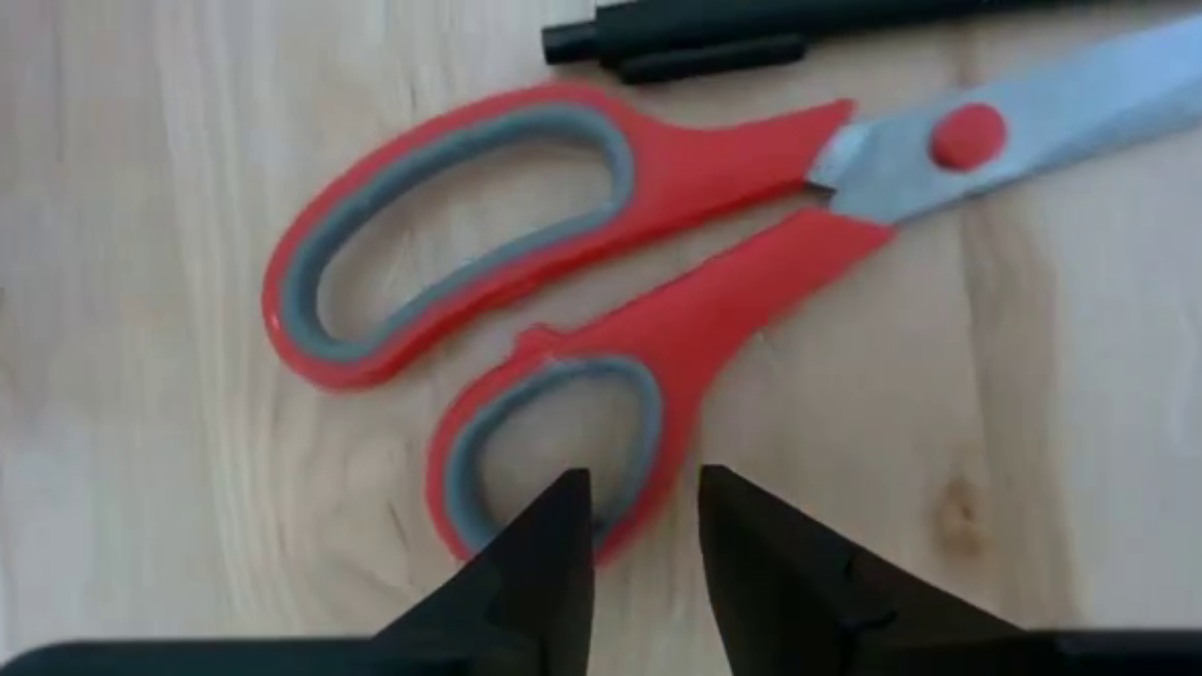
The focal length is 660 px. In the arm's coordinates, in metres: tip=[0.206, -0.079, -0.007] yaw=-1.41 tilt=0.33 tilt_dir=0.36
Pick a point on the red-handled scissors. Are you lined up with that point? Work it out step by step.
Red-handled scissors: at (1135, 88)
Spot straight below the gripper: (638, 485)
Error right in the picture ≈ 0.075 m
Error up in the picture ≈ 0.062 m
Picture right, in the arm's axes = (cos(yaw), sin(yaw)) = (cos(-1.41), sin(-1.41)) = (0.160, -0.987)
Picture up, in the arm's axes = (-sin(yaw), cos(yaw)) = (0.987, 0.160)
Move = error right * picture right + error up * picture up = 0.075 * (0.160, -0.987) + 0.062 * (0.987, 0.160) = (0.073, -0.064) m
New position = tip + move = (0.206, -0.079) + (0.073, -0.064) = (0.279, -0.143) m
Distance to move = sqrt(0.073^2 + (-0.064)^2) = 0.097 m
Lined up (within 0.02 m)? 0.097 >= 0.02, so no
